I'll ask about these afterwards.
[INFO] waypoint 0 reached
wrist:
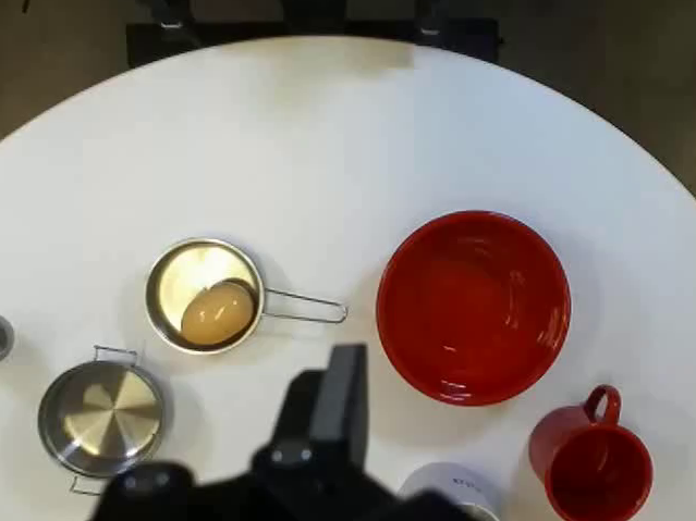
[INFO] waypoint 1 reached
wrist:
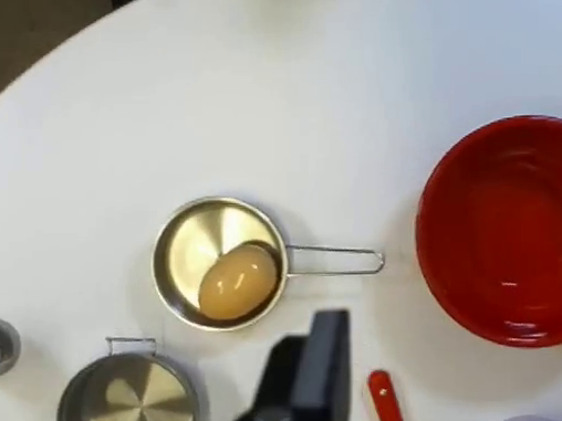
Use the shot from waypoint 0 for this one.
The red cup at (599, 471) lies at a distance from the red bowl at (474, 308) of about 17.1 cm.
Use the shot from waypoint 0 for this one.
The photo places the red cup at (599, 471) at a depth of 63.8 cm.
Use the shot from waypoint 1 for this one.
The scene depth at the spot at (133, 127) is 64.1 cm.
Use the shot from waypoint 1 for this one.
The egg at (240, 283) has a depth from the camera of 61.7 cm.
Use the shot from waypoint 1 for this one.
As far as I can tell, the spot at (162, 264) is 62.6 cm from the camera.
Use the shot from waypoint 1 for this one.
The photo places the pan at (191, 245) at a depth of 63.0 cm.
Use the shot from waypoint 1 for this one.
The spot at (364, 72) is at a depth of 61.5 cm.
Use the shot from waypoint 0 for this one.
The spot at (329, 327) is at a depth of 70.9 cm.
